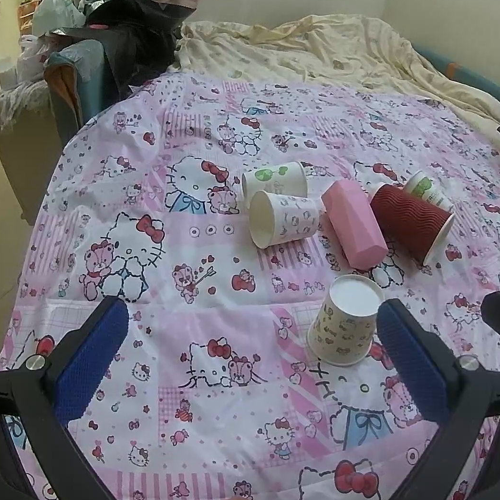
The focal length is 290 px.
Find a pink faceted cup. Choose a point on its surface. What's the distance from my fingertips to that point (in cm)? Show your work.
Where the fingertips would meet: pixel (250, 292), depth ≈ 13.1 cm
Pink faceted cup: pixel (352, 224), depth ≈ 35.9 cm
Ahead = object depth - fingertip depth = 35.9 - 13.1 = 22.8 cm
Right of the fingertips ≈ 12.9 cm
Down from the fingertips ≈ -2.3 cm
Straight-line distance = √(ahead² + right² + down²) = √(22.8² + 12.9² + (-2.3)²) = 26.3 cm
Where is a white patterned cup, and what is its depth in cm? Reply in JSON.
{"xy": [283, 219], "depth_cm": 33.8}
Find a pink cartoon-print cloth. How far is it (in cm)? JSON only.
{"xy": [202, 272], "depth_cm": 33.2}
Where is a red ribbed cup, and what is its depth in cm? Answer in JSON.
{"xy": [411, 219], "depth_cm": 36.1}
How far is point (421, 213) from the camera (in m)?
0.36
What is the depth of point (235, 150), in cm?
54.7
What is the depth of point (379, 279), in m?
0.35
